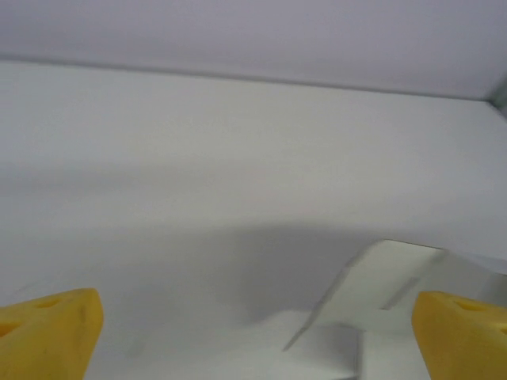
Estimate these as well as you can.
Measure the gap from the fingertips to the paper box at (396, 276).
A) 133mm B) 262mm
A)
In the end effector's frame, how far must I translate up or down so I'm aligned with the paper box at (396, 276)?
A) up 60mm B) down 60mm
B)
